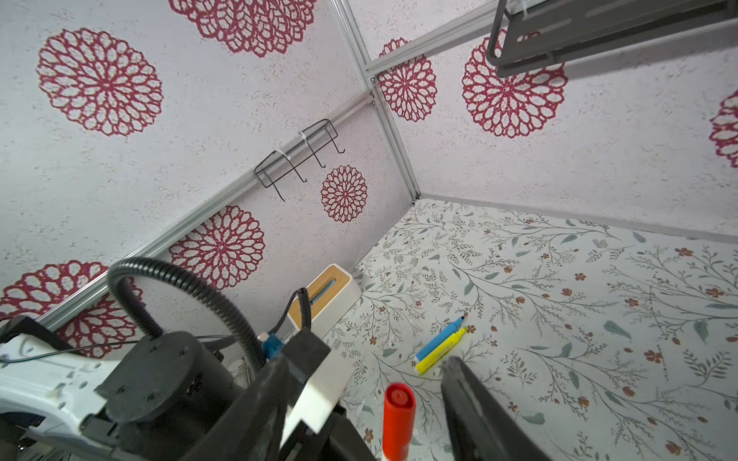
**Question:** What up/down adjustment of the end effector, in its own frame, centers it on the pen cap at (398, 396), in mm? Tell me briefly.
**Answer:** Looks like 52 mm down.

**Question:** Is the yellow pen at (454, 338) left or right of the gripper, and by how much, in mm? Tell me briefly.
**Answer:** Maybe 167 mm to the right.

**Question:** do i go right to grab the pen cap at (398, 396)?
**Answer:** Yes.

